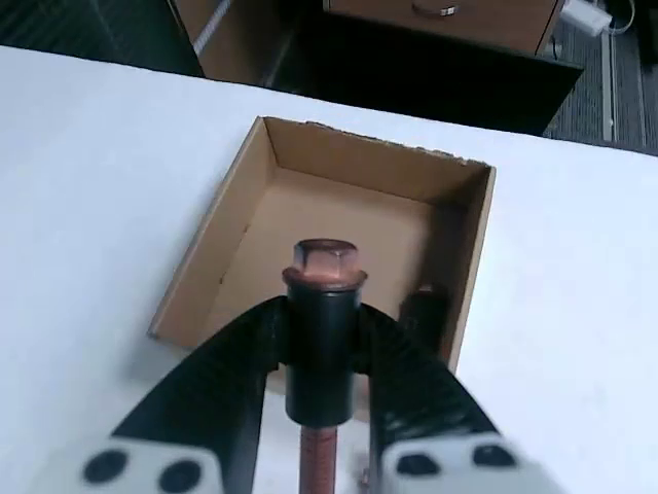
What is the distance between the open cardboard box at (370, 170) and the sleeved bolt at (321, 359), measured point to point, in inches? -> 8.4 in
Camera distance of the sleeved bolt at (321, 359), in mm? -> 119 mm
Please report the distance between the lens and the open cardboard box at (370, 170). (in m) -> 0.314 m
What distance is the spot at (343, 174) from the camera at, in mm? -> 327 mm
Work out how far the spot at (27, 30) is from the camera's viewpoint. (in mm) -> 861 mm
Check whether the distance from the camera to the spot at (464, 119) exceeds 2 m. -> Nope
